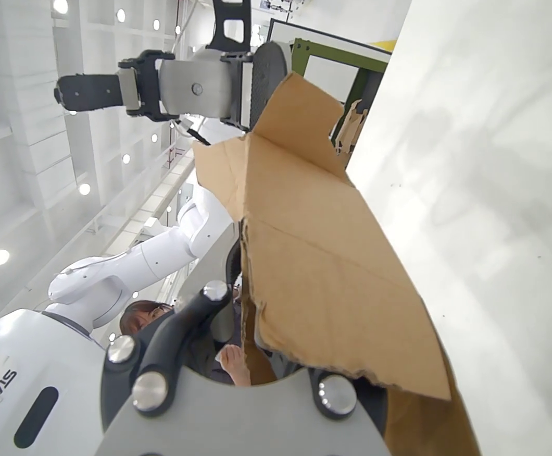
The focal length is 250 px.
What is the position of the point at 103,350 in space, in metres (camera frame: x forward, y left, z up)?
(0.374, 0.280, -0.201)

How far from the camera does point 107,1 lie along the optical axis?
141.36 inches

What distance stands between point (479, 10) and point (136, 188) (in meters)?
6.593

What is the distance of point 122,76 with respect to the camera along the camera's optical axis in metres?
0.145

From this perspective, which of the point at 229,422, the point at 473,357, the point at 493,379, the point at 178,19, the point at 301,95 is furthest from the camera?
the point at 178,19

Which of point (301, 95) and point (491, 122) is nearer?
point (301, 95)

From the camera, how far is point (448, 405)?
0.253 feet

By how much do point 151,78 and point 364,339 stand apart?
200 millimetres

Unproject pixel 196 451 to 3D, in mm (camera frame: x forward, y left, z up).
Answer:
(47, 16, -45)

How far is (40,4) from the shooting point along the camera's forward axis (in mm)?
2782

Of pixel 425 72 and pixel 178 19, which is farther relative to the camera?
pixel 178 19

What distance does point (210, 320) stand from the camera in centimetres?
7.9

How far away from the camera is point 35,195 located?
11.817 feet

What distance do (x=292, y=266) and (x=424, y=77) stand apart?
1.408 feet

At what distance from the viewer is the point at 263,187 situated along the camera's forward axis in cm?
9.2

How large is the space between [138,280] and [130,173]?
6273 mm

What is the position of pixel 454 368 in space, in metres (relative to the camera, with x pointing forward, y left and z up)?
(0.257, -0.184, -0.145)

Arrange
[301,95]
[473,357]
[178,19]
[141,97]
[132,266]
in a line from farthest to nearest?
[178,19]
[132,266]
[473,357]
[141,97]
[301,95]

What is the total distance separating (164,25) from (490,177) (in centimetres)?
745.7

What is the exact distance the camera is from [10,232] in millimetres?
3279

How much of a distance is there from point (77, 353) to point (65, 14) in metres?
5.483

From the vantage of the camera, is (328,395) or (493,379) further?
(493,379)

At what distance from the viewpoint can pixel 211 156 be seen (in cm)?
15.1
